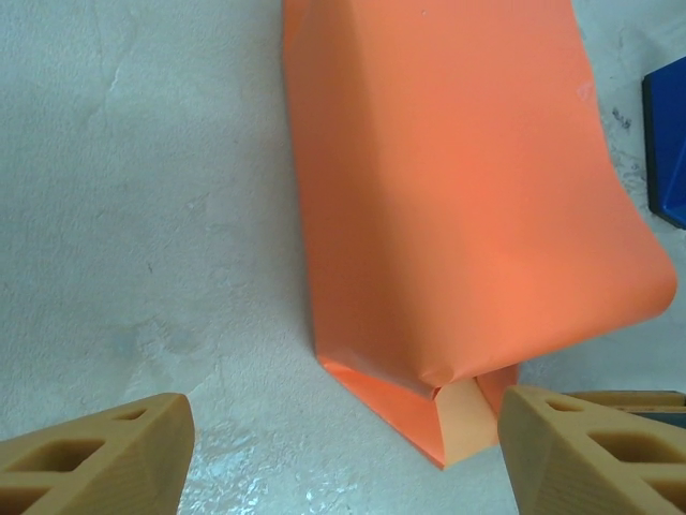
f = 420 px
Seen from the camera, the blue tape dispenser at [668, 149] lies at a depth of 0.376 meters.
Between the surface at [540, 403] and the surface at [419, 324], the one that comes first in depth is the surface at [540, 403].
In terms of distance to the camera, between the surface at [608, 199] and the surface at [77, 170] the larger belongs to the surface at [608, 199].
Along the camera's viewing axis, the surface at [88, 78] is 0.165 meters out.
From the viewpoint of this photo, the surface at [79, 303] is 0.150 meters away.
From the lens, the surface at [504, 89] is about 0.170 meters away.
